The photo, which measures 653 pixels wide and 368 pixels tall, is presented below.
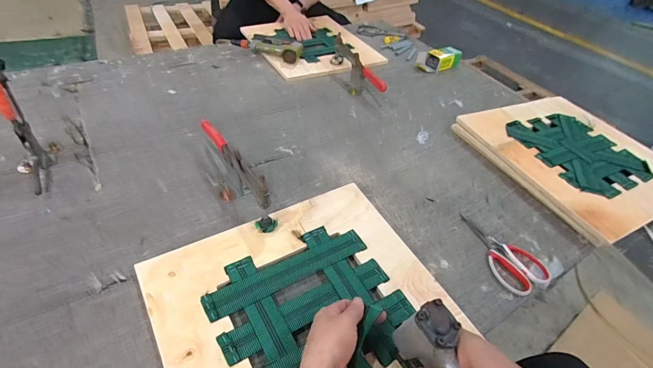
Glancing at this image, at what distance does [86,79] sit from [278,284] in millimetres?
854

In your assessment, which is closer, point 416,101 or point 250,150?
point 250,150

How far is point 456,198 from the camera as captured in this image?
74.9 cm

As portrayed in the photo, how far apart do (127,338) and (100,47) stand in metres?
2.285

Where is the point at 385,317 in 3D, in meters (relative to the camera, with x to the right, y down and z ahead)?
(0.091, 0.205, 0.512)

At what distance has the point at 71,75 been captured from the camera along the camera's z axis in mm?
951

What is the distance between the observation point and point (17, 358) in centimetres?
45.3

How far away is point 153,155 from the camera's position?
745mm

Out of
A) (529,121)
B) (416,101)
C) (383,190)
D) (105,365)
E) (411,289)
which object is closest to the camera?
(105,365)

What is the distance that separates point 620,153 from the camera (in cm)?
84.3

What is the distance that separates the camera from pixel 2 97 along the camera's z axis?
60.1cm

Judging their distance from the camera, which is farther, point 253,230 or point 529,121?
point 529,121

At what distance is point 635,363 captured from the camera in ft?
3.353

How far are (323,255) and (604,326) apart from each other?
1114mm

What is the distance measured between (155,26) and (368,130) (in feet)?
7.206

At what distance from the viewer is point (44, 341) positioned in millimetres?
469

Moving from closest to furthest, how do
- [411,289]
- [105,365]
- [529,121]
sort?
[105,365] < [411,289] < [529,121]

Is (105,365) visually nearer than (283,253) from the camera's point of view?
Yes

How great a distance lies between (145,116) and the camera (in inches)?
33.55

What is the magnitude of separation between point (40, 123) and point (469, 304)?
1.008m

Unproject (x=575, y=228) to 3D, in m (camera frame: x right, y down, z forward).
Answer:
(0.524, 0.094, 0.703)

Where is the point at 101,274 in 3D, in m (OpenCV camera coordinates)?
(-0.366, 0.147, 0.543)

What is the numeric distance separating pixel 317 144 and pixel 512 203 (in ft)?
1.540
